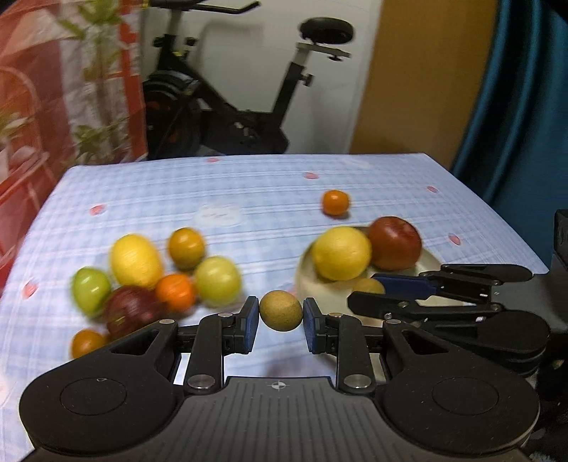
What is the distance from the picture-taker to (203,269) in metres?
0.21

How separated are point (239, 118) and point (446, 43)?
704 mm

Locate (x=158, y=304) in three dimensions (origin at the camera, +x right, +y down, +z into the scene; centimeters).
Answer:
(-8.8, 4.5, 17.0)

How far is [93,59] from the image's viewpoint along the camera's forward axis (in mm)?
506

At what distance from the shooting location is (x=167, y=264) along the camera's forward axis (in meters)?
0.25

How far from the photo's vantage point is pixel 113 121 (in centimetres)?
71.6

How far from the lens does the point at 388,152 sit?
61.8 cm

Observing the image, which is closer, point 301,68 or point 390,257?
point 390,257

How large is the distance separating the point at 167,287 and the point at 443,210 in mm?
424

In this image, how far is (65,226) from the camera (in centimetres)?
26.4

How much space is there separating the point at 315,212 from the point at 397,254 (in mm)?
129

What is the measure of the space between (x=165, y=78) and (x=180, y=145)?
30.3 centimetres

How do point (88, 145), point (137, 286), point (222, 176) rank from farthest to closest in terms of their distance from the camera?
point (88, 145)
point (222, 176)
point (137, 286)

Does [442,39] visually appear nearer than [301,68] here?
Yes

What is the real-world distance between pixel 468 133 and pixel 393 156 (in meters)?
0.25

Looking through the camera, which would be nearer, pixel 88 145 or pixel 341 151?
pixel 88 145

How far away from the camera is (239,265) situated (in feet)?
0.85

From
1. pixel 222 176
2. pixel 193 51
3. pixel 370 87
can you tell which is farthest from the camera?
pixel 193 51

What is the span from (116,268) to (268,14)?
1162 mm

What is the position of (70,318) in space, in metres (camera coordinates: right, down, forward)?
(-0.199, 0.073, 0.183)

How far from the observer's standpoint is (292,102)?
1068 millimetres

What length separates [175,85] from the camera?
846 mm

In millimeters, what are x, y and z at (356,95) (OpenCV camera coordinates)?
(325, -634, 1008)
